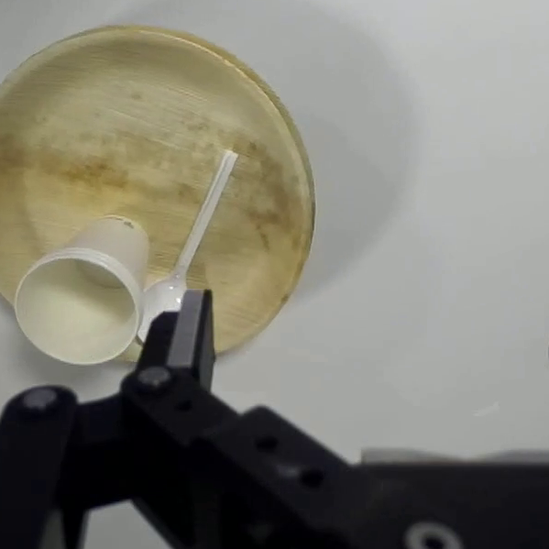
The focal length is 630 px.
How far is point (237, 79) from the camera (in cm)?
41.5
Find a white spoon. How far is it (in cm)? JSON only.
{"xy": [166, 290], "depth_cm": 47.8}
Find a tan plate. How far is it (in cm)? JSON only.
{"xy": [108, 124], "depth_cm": 45.2}
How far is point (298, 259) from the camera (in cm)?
45.1
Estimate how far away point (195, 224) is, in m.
0.467
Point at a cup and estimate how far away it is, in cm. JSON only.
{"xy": [80, 289], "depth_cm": 48.4}
